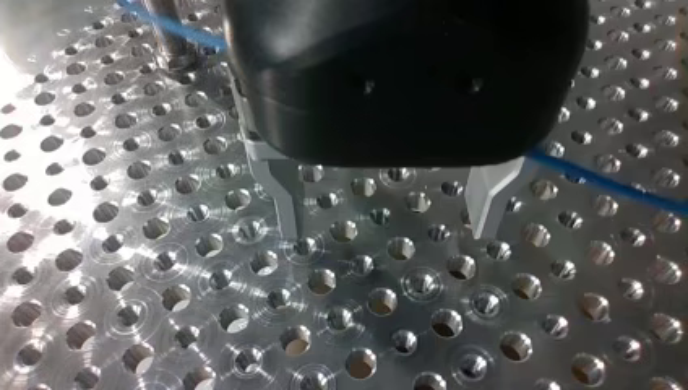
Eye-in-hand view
The point at x=72, y=44 lies at roughly 22.8 centimeters from the camera.
The point at x=215, y=129 lies at roughly 19.5 centimeters from the camera.
The dark post at x=174, y=38 lies at roughly 20.6 centimeters from the camera.
The point at x=193, y=54 lies at roughly 21.7 centimeters from the camera.
The point at x=377, y=353 lies at roughly 14.3 centimeters from the camera.
The point at x=589, y=96 lies at roughly 20.2 centimeters from the camera.
